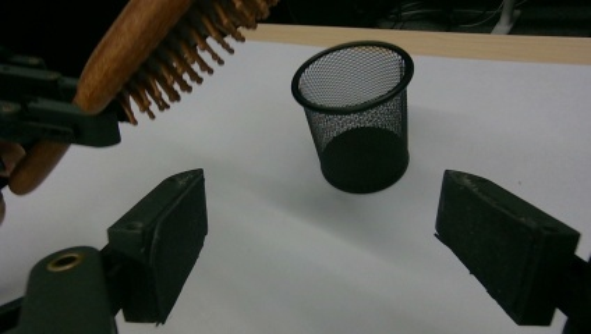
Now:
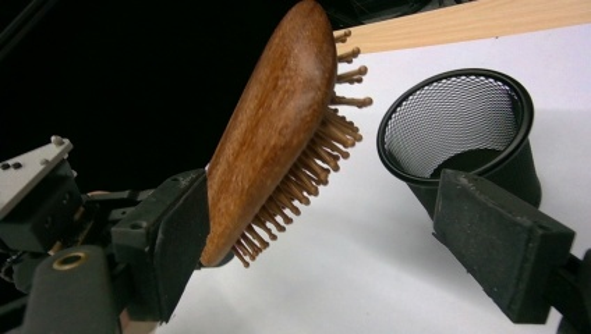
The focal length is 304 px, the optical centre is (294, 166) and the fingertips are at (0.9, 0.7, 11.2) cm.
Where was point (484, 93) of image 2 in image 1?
[386, 66]
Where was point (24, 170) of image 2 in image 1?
out of view
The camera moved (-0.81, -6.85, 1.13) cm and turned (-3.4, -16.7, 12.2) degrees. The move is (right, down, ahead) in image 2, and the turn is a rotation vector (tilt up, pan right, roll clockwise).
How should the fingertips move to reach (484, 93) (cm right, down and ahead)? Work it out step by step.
Same point in image 1: (386, 66)
Lens distortion: small
Without the rotation = (386, 66) rotated by (3.4, 16.7, -12.2) degrees = (468, 0)
Disparity in y = 0 − 93 = -93 px
Pixels from centre = 0 − 166 = -166 px
Depth = (focal length × move down − pixels from centre × move ahead) ÷ disparity = (304 × (-6.85) − (-166) × 1.13) ÷ (-93) = (-2082.4 − (-187.58)) ÷ (-93) = -1894.82 ÷ (-93) = 20.4 cm
Right of the camera = (x − centre x) × depth ÷ focal length = (484 − 294) × 20.4 ÷ 304 = 12.7 cm
Down from the camera = (y − centre y) × depth ÷ focal length = (93 − 166) × 20.4 ÷ 304 = -4.9 cm
From the fingertips = (right, down, depth) − fingertips = (12.7, -4.9, 20.4) − (0.9, 0.7, 11.2) = (11.8, -5.6, 9.2) cm
Between the fingers? no
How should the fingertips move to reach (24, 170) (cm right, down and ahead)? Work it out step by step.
Same point in image 1: out of view, so can't triangulate
Estimated depth ≈ 17.4 cm
Right of the camera ≈ -15.7 cm
Down from the camera ≈ 0.2 cm
From the fingertips = (right, down, depth) − fingertips = (-15.7, 0.2, 17.4) − (0.9, 0.7, 11.2) = (-16.6, -0.5, 6.2) cm
Between the fingers? no
